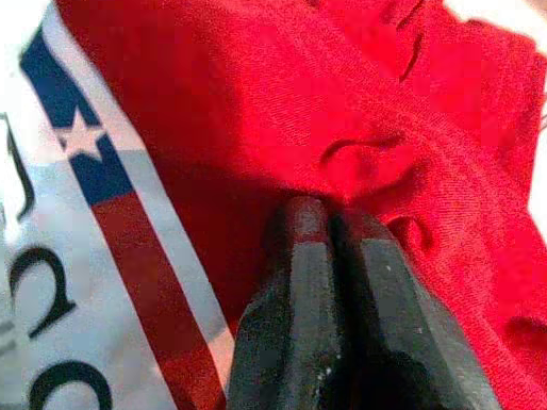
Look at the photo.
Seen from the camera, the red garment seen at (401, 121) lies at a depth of 11 cm.
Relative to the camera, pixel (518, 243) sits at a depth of 14 cm.
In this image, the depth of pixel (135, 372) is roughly 9 cm.
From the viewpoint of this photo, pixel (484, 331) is 10 cm away.
